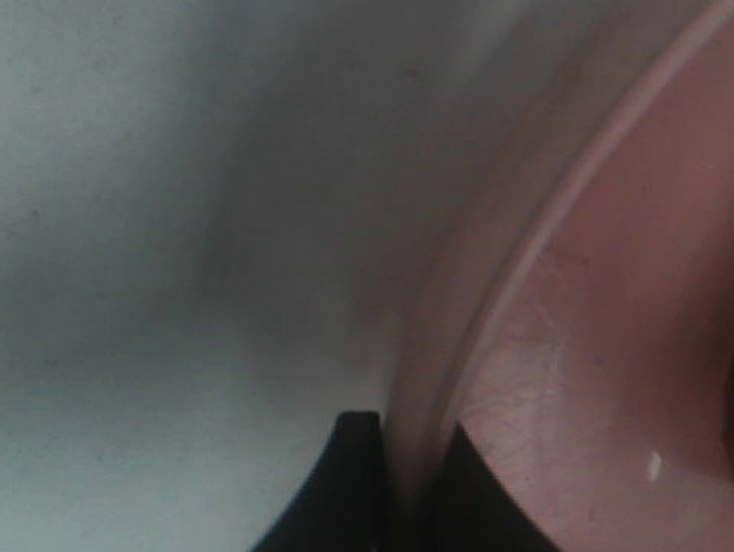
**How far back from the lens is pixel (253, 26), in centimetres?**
About 10.9 cm.

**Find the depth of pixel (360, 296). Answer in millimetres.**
It's roughly 131 mm from the lens.

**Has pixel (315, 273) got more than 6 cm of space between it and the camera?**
yes

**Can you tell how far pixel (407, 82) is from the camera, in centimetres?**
Approximately 12.1 cm.

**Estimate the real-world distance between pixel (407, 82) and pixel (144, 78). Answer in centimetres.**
4.1 cm or so.

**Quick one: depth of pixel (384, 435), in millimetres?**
Around 111 mm.

